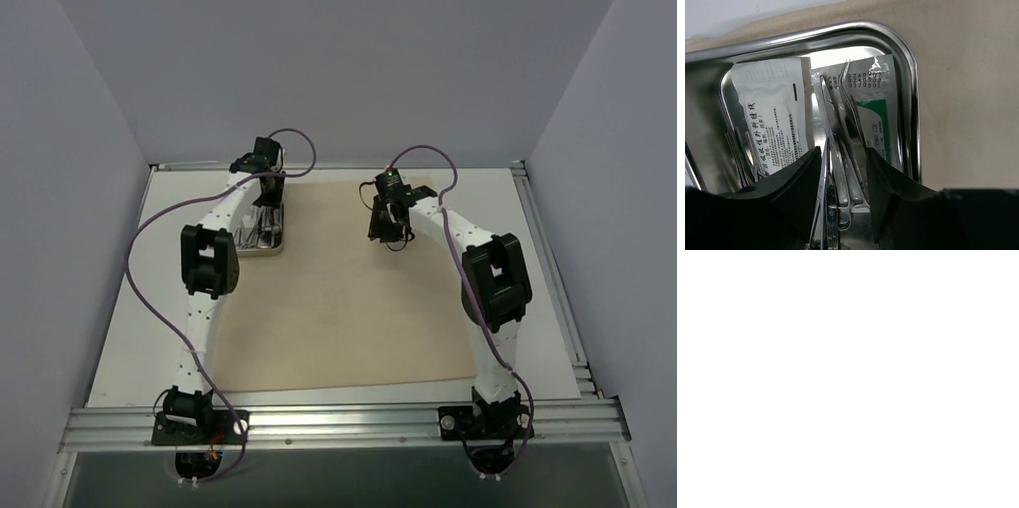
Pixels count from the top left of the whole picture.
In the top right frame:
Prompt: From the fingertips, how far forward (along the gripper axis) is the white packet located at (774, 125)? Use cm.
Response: 2.2 centimeters

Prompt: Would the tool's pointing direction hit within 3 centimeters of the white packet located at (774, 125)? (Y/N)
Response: N

